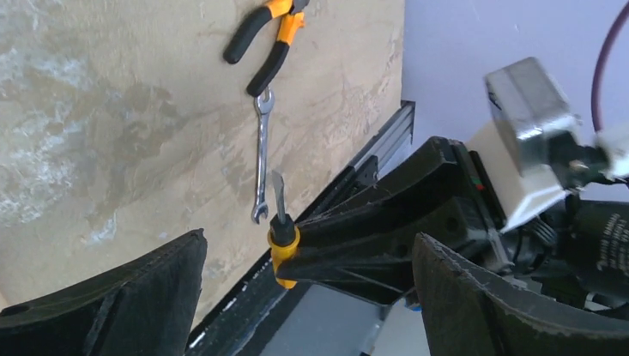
> Along the viewing direction, how far away is the point at (275, 351) in centimetres?
48.5 centimeters
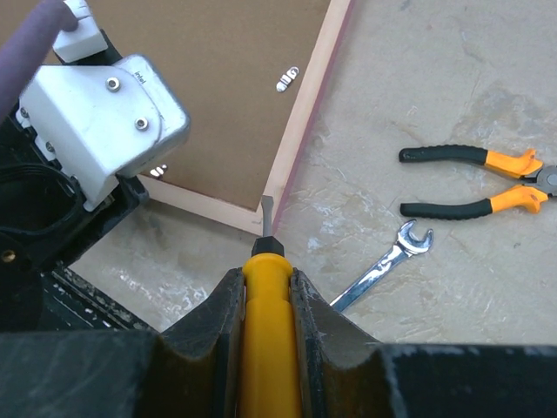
> Along the viewing direction, how far away is the point at (186, 37) in centimetres?
33.1 centimeters
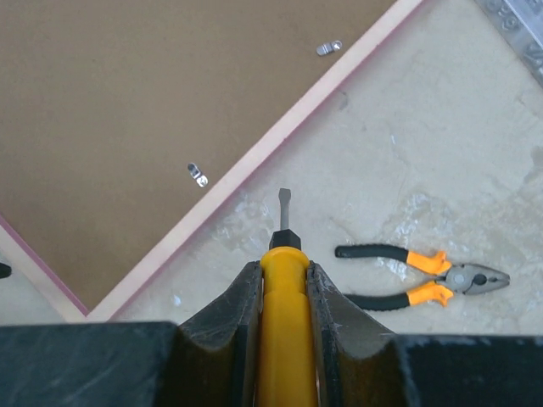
> Along the viewing direction, how far away is the point at (382, 86) in centimetres?
32.3 centimeters
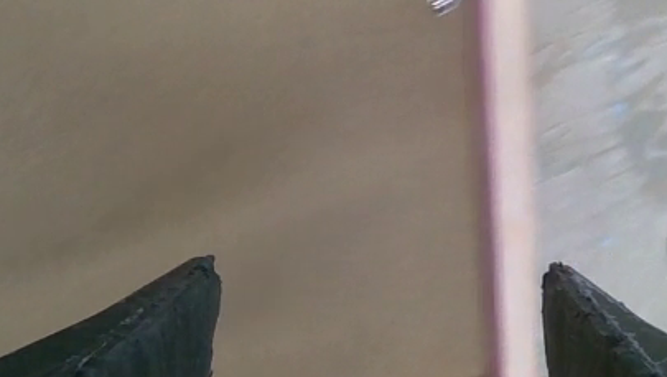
> Along the viewing direction, how far away is the point at (152, 247) in centimetres?
21.7 centimeters
